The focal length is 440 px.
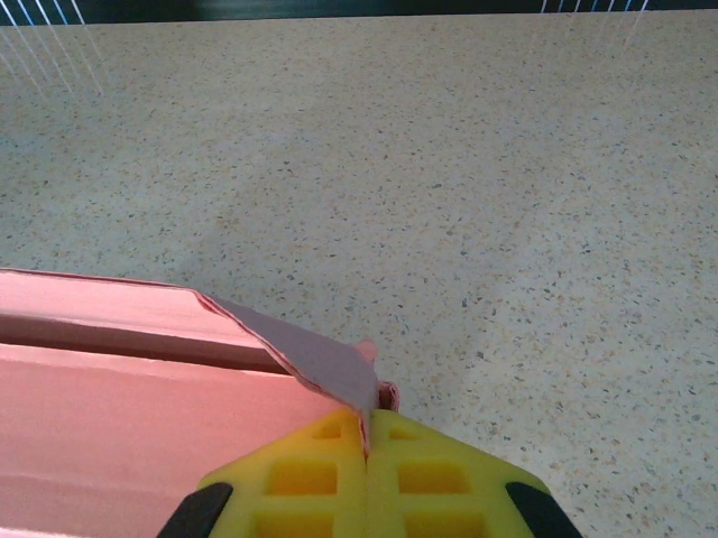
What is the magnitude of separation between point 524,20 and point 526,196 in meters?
0.286

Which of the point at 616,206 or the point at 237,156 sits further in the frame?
the point at 237,156

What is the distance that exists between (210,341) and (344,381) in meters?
0.032

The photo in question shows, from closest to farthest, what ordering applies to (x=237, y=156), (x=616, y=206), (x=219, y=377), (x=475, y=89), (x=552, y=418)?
(x=219, y=377), (x=552, y=418), (x=616, y=206), (x=237, y=156), (x=475, y=89)

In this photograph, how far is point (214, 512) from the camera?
0.189 feet

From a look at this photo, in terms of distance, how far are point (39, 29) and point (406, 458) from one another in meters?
0.605

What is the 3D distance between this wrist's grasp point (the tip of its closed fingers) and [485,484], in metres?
0.034

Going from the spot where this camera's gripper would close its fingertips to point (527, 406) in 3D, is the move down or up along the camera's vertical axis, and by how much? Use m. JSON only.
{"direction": "down", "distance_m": 0.027}

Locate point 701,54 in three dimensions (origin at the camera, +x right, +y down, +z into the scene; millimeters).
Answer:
(325, -209, 415)

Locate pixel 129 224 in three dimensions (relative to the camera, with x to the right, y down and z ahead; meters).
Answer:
(-0.149, -0.031, 0.281)

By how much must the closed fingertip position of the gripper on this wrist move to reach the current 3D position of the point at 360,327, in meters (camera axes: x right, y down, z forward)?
(-0.001, -0.006, 0.139)

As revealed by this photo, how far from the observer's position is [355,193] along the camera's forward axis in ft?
0.975

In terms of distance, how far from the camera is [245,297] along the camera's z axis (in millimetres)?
245

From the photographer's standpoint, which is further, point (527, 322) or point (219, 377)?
point (527, 322)

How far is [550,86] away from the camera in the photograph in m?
0.381

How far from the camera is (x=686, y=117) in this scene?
0.350m

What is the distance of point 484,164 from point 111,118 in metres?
0.301

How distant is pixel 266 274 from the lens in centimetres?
25.5

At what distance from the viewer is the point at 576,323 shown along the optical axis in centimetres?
23.2

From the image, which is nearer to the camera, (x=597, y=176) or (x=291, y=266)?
(x=291, y=266)

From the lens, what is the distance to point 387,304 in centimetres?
24.1

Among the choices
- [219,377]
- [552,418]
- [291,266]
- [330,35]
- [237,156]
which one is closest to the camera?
[219,377]

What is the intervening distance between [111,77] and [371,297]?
0.344m

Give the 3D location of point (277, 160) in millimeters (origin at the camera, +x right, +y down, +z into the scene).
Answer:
(-60, -82, 320)

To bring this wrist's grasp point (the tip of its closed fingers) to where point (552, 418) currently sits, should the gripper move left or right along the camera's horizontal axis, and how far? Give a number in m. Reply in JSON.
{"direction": "right", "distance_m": 0.087}

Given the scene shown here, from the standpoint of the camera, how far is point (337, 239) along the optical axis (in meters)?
0.271

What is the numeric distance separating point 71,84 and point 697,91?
21.77 inches
